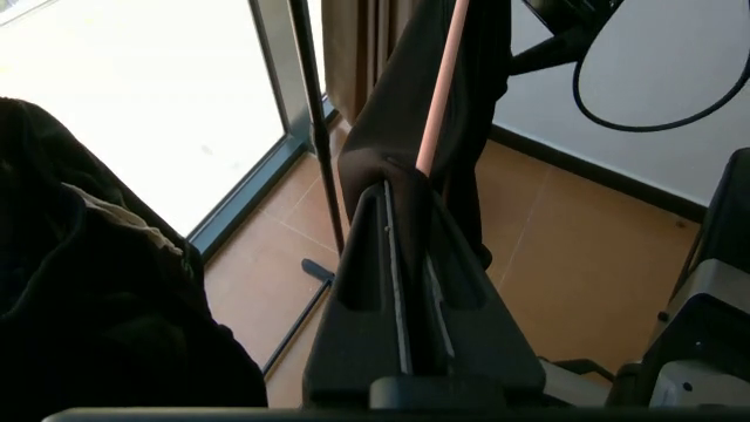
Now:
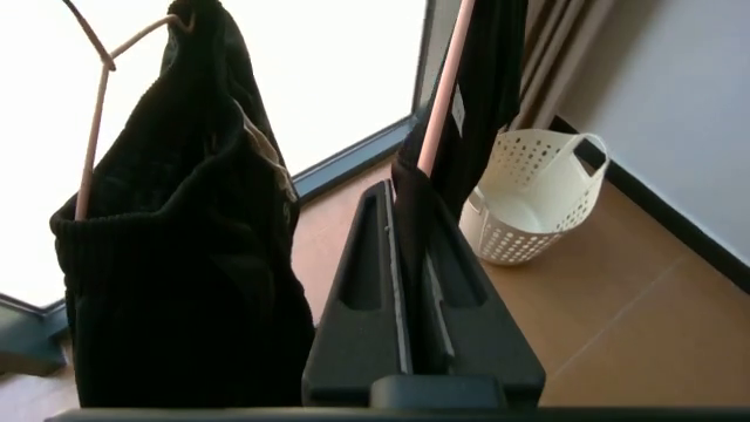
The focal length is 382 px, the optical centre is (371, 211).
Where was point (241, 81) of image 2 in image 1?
[75, 165]
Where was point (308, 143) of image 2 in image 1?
[193, 195]
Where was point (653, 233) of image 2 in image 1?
[521, 163]
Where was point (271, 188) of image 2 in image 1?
[147, 250]
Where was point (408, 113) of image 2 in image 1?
[282, 133]
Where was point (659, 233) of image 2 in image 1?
[525, 162]
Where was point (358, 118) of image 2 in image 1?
[234, 155]
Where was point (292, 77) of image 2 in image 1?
[150, 138]
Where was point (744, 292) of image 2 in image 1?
[598, 184]
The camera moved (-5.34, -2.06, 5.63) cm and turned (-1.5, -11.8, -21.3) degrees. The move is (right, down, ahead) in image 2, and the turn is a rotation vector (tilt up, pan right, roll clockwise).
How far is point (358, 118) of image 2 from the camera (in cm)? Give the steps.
Match in image 1: (234, 155)
Lens distortion: small
Corrected for the turn = (234, 155) rotated by (1.5, 11.8, 21.3) degrees = (345, 117)
Parallax in x = 345 − 358 = -13 px
Pixels from centre = 345 − 371 = -26 px
Depth = (focal length × move right − pixels from centre × move ahead) ÷ parallax = (382 × (-5.34) − (-26) × 5.63) ÷ (-13) = (-2039.88 − (-146.38)) ÷ (-13) = -1893.5 ÷ (-13) = 145.7 cm
